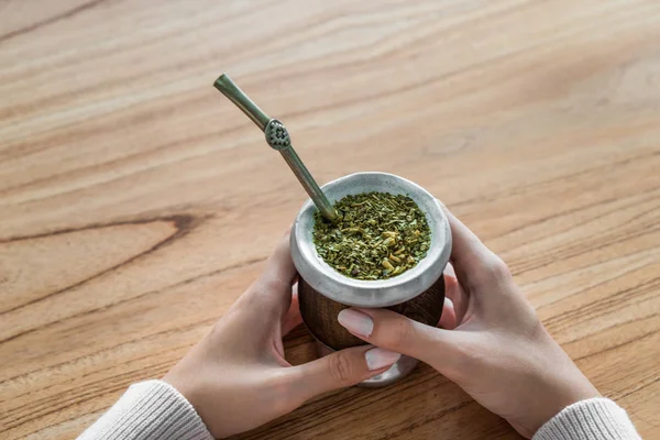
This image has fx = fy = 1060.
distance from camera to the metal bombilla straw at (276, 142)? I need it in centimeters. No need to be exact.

56 centimeters.

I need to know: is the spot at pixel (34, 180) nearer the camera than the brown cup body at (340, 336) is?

No.

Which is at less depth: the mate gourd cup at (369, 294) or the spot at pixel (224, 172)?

The mate gourd cup at (369, 294).

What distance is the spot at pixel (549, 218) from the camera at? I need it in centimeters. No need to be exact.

73 centimeters.

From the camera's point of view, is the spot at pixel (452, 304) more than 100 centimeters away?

No.

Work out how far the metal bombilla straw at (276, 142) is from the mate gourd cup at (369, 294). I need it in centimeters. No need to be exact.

9 centimeters.

